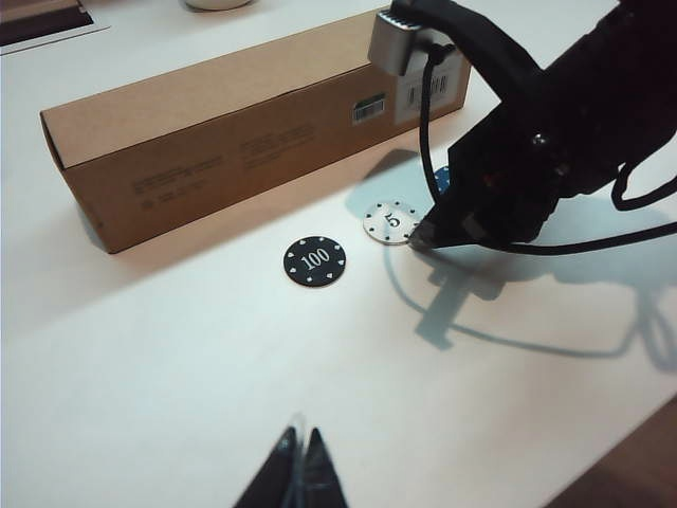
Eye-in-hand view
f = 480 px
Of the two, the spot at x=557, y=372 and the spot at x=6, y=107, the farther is the spot at x=6, y=107.
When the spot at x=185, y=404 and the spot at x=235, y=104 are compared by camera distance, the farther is the spot at x=235, y=104.
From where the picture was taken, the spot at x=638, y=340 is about 26.0 cm away.
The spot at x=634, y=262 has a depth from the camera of 29.4 cm.
